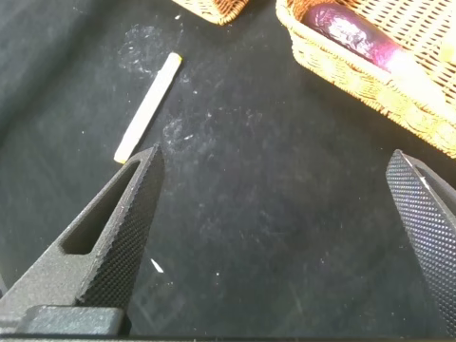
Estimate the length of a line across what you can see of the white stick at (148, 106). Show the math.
Physical span ≈ 15.6 cm
Endpoints: (118, 161), (177, 54)
Apparent span = √((177 − 118)² + (161 − 54)²) = 122 px
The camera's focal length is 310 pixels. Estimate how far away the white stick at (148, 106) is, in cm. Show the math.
Depth = focal length × physical span ÷ apparent span = 310 × 15.6 ÷ 122 = 39.6 cm
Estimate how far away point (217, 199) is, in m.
0.33
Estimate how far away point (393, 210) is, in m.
0.27
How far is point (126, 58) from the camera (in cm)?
43.5
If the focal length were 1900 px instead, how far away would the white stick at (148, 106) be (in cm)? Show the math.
Depth = focal length × physical span ÷ apparent span = 1900 × 15.6 ÷ 122 = 243.0 cm
